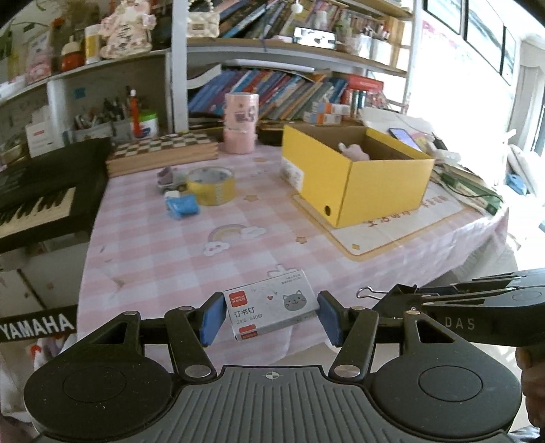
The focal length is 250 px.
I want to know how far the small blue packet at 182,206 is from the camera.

39.3 cm

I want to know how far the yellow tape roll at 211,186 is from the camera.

41.8 cm

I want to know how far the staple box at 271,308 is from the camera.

13.9 cm

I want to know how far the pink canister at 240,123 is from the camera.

60.3 cm

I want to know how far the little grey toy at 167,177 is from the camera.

44.8 cm

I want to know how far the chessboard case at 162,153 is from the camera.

54.8 cm

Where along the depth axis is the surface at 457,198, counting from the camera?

56.6 cm

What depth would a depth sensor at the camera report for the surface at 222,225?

39.5 cm

